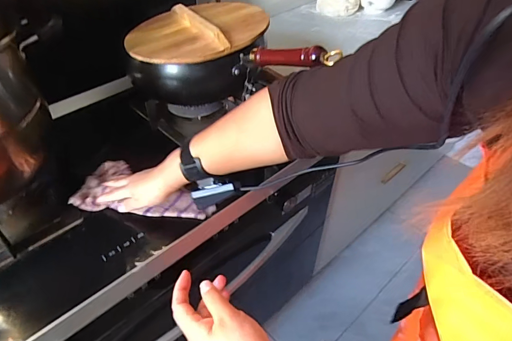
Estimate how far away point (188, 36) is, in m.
0.655
